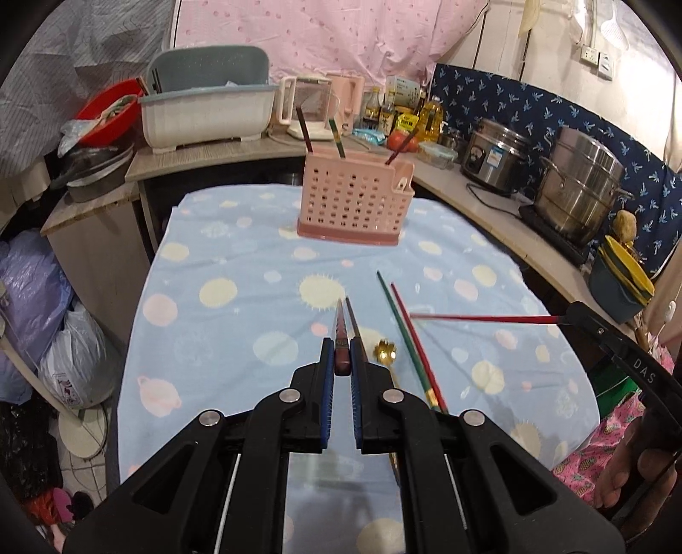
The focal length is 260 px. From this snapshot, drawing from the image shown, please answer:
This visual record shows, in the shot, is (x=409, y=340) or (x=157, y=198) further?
(x=157, y=198)

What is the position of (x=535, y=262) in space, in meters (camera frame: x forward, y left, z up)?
(0.498, -0.459, 0.033)

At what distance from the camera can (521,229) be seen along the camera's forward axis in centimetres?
63.1

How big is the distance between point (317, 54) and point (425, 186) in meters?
0.71

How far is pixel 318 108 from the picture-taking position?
0.87 m

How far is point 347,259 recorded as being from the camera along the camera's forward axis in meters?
0.41

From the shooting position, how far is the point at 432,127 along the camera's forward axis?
0.96m

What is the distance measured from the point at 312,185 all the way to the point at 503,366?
388 millimetres

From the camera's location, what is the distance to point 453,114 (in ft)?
3.66

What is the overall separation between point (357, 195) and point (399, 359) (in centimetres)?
25.4

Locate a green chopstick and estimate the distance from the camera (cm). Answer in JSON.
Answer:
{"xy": [408, 339], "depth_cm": 30.9}

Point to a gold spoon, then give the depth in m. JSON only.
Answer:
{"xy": [386, 352], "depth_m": 0.283}

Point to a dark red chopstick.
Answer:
(340, 328)

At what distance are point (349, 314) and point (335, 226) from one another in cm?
17.1

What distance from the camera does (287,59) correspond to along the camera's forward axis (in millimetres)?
727

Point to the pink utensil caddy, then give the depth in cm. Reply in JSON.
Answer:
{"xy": [356, 205], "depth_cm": 41.3}

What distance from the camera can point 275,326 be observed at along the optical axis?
11.52 inches

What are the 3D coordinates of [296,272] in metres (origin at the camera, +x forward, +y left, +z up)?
(0.371, 0.065, 0.007)

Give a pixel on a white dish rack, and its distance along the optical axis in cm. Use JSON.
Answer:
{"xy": [205, 113], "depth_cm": 52.8}

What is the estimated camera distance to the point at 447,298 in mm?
385

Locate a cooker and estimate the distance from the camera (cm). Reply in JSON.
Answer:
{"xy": [495, 158], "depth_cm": 76.2}

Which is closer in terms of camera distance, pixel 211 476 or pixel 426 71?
pixel 211 476
